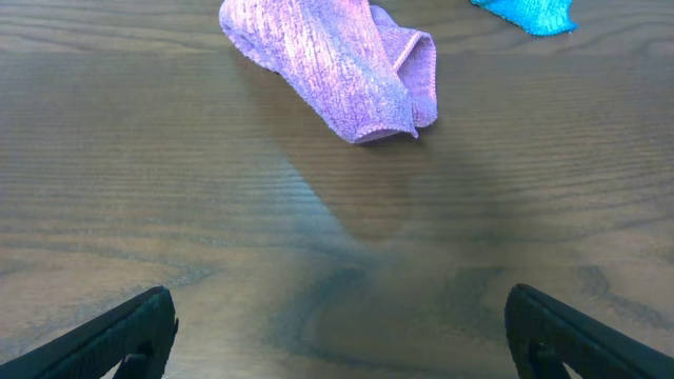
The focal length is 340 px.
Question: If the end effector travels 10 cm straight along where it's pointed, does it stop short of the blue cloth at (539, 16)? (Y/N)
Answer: Y.

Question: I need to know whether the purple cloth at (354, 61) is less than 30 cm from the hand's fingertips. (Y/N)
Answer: Y.

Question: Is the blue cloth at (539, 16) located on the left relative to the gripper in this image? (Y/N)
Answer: N.

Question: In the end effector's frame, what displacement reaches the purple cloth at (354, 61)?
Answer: Right 1.1 cm, up 5.6 cm, forward 12.9 cm.

